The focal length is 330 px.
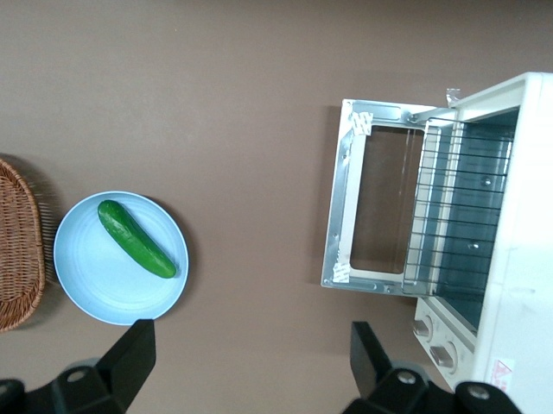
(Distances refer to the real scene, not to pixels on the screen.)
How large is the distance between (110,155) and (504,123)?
57.9 centimetres

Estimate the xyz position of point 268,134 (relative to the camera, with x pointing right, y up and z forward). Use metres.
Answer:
(-0.019, 0.117, 0.531)

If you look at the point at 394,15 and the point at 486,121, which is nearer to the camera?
the point at 486,121

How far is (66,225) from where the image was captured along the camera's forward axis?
536mm

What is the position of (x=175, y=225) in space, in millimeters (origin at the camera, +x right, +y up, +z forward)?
(-166, -29, 530)

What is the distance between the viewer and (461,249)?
468mm

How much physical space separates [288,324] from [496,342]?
1.034 ft

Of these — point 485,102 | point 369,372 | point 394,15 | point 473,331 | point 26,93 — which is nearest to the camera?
point 369,372

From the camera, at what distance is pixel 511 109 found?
34.1 centimetres

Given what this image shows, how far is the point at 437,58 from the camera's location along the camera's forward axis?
0.507 metres

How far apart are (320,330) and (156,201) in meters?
0.352

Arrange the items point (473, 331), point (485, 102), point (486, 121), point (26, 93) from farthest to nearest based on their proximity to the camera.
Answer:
point (26, 93) > point (486, 121) > point (485, 102) > point (473, 331)

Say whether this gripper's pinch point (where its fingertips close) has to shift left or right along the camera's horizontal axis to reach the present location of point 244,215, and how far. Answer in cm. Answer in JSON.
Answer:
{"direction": "left", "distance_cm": 5.0}

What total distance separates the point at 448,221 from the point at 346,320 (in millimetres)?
235

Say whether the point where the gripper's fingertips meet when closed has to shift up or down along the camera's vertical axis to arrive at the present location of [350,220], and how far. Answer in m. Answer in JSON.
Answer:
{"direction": "up", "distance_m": 0.033}

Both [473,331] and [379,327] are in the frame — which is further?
[379,327]

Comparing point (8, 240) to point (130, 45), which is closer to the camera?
point (130, 45)

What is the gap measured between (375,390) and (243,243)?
18.53 inches

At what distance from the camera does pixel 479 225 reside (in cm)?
46.1

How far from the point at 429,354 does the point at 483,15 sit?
500 millimetres

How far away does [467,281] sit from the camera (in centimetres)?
46.4

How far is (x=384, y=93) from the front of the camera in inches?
20.39

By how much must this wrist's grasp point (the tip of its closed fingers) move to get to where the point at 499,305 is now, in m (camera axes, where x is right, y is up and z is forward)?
(0.234, -0.048, 0.183)

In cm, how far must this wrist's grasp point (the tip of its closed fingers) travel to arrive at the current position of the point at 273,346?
45.9

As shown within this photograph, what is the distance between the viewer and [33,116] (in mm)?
539

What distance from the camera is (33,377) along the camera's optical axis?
0.598m

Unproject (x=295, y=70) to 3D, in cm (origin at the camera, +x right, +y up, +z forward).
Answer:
(2.3, 21.4, 51.7)
